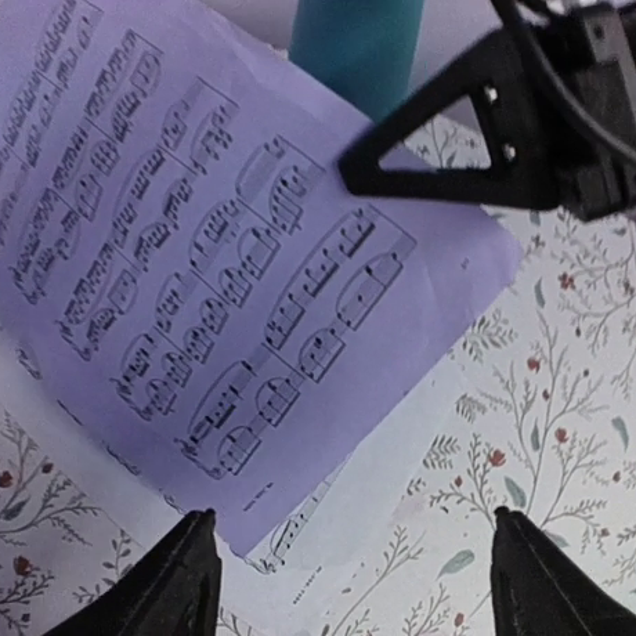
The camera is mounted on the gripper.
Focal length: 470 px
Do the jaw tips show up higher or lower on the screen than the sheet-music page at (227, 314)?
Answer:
The jaw tips are lower in the image.
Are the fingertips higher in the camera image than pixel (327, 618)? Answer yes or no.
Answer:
Yes.
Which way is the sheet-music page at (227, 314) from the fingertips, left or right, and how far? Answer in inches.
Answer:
2.2 inches to the left to line up with the sheet-music page at (227, 314).
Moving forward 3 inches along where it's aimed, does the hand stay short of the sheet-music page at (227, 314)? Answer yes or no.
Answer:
yes
